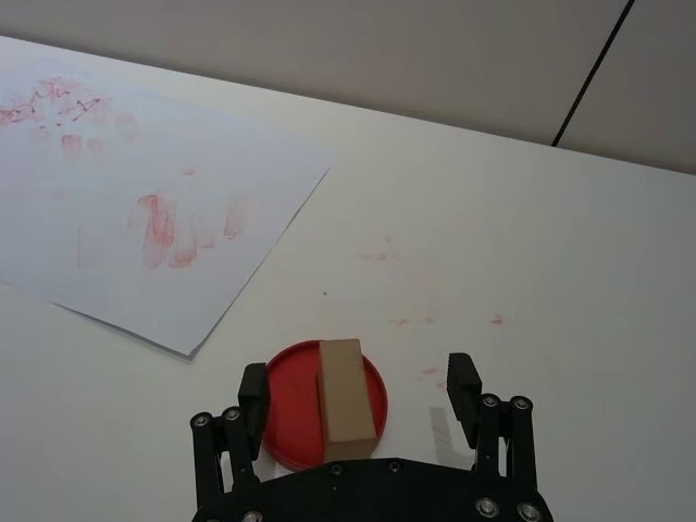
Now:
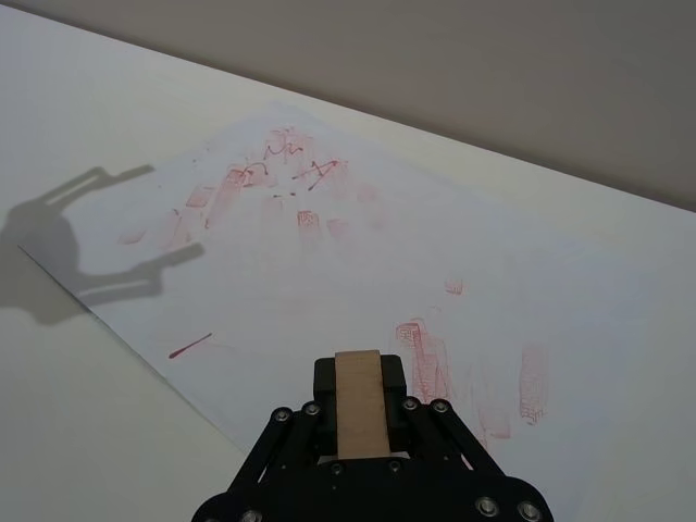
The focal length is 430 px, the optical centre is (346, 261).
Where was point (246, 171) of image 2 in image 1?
[13, 111]
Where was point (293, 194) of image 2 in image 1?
[58, 124]
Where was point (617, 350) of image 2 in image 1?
[298, 193]
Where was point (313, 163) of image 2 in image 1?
[78, 102]
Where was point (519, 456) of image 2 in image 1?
[218, 255]
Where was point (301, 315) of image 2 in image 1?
[62, 200]
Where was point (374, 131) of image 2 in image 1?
[134, 75]
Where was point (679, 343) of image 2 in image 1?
[340, 184]
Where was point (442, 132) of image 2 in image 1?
[195, 73]
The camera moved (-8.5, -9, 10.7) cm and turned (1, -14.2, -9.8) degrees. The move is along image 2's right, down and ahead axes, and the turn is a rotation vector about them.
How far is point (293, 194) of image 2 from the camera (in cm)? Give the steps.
In image 1: (58, 124)
Lens distortion: small
Corrected for the turn = (58, 124) rotated by (-1, 14.2, 9.8) degrees = (216, 114)
Disparity in y = 114 - 194 = -80 px
Pixels from centre = 114 - 261 = -147 px
Depth = (focal length * move down - pixels from centre * move ahead) / disparity = (430 * (-9) - (-147) * 10.7) / (-80) = (-3870 - (-1572.9)) / (-80) = -2297.1 / (-80) = 28.7 cm
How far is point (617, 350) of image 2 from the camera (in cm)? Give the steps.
In image 1: (298, 193)
Lens distortion: small
Corrected for the turn = (298, 193) rotated by (-1, 14.2, 9.8) degrees = (416, 202)
Disparity in x = 416 - 617 = -201 px
Pixels from centre = 416 - 346 = 70 px
Depth = (focal length * move right - pixels from centre * move ahead) / disparity = (430 * (-8.5) - 70 * 10.7) / (-201) = (-3655 - 749) / (-201) = -4404 / (-201) = 21.9 cm
